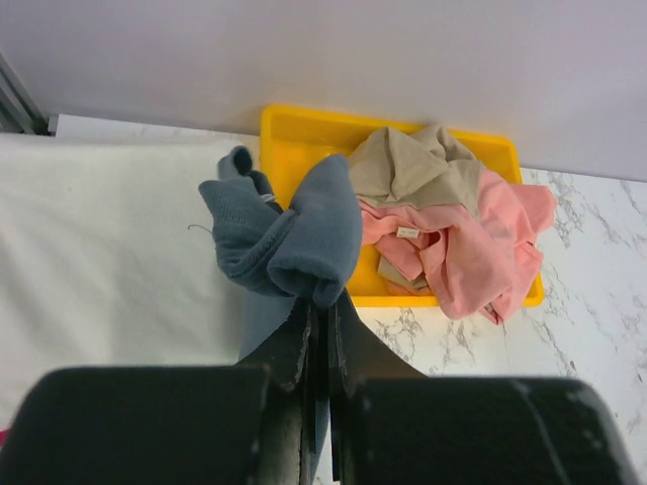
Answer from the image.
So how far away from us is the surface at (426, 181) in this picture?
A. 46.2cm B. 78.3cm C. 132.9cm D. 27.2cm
A
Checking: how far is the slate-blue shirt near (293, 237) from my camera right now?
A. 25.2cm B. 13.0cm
B
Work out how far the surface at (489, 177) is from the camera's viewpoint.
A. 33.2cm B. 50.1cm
B
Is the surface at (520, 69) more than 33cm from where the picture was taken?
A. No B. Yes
B
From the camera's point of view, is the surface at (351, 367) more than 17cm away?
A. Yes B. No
B
